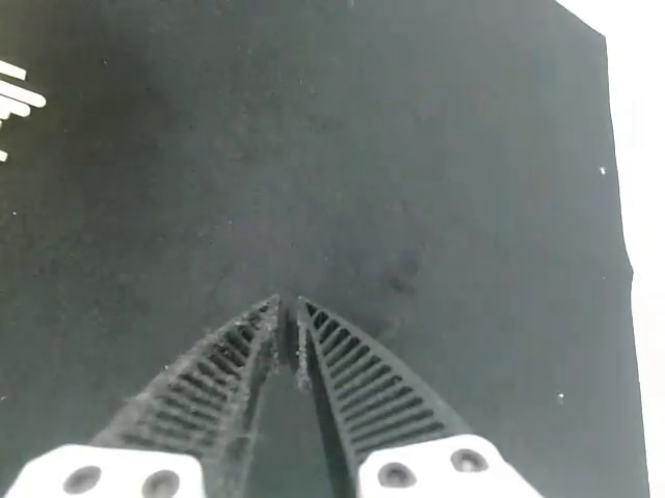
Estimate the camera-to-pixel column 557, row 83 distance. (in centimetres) 44.9
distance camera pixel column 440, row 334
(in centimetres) 30.9
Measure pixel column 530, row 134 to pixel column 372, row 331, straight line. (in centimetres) 24.5
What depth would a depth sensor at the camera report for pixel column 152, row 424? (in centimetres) 8.7
